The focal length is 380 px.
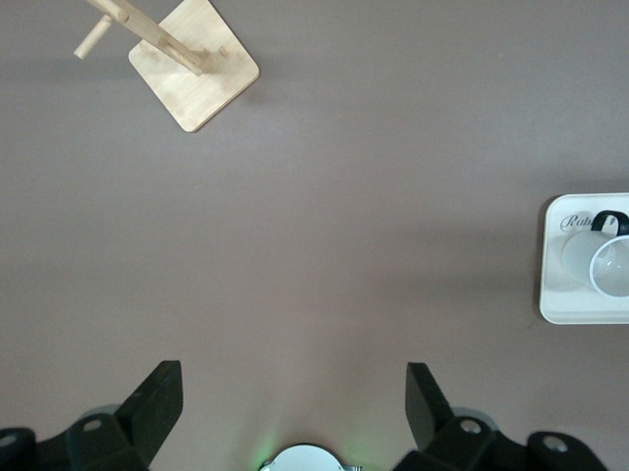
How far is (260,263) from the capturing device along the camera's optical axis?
26.46 inches

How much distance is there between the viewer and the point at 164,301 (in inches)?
27.41

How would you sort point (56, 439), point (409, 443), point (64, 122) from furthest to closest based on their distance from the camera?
point (409, 443), point (64, 122), point (56, 439)

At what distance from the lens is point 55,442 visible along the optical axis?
105 mm

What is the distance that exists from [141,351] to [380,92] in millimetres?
635

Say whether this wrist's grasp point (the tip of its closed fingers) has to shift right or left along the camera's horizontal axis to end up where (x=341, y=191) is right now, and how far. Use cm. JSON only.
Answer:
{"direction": "right", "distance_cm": 5.1}

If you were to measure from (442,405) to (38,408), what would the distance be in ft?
3.00

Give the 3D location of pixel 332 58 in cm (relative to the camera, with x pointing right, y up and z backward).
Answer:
(2.4, 29.1, -60.7)

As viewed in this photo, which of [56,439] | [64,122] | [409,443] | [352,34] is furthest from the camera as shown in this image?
[409,443]

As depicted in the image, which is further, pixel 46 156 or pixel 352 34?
pixel 46 156

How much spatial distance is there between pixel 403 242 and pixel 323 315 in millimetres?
190

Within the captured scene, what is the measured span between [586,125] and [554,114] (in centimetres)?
5.3

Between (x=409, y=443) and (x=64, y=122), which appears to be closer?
(x=64, y=122)

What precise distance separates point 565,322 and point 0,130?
1.04m

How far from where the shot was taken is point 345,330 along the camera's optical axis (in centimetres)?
68.3

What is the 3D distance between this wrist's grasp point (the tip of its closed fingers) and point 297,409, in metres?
0.61

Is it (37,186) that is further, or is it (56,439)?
(37,186)

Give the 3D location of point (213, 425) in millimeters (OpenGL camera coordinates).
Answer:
(-201, -361, -734)

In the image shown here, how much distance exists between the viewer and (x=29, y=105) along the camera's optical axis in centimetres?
65.2

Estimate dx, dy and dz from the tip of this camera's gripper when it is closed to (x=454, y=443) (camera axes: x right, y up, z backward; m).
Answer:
(0.046, 0.009, 0.066)

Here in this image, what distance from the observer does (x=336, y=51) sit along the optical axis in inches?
23.83

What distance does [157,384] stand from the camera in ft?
0.42

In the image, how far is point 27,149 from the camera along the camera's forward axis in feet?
2.18

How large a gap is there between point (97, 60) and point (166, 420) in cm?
69.1

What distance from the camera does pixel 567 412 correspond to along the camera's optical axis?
26.86 inches

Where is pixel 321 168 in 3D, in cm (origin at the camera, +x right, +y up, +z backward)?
(0.7, 12.0, -63.8)

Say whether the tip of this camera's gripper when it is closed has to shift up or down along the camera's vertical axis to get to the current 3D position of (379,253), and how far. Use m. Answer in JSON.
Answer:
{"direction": "up", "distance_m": 0.038}
